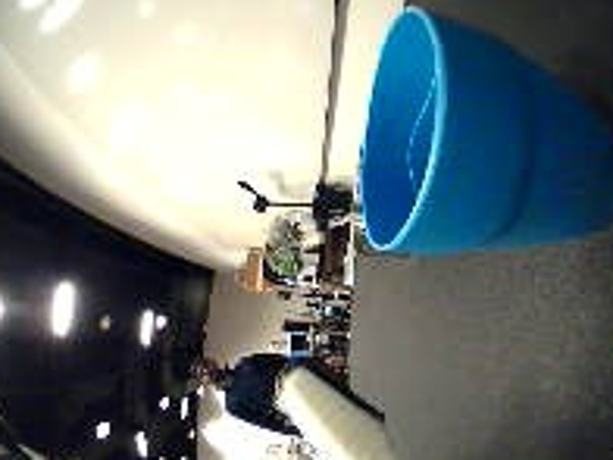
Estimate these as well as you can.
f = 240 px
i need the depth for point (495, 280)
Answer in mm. 169 millimeters
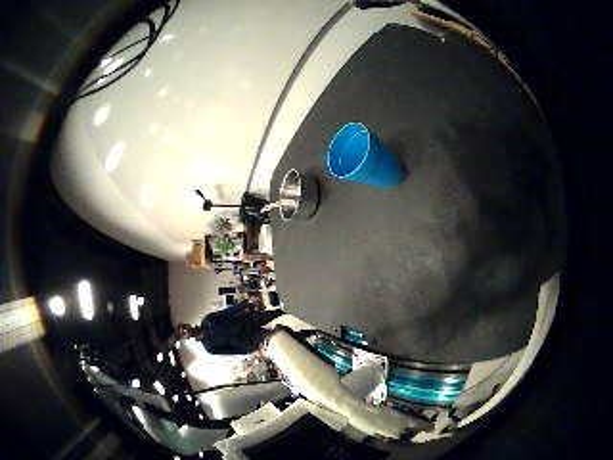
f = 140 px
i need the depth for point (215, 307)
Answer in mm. 4303 millimeters
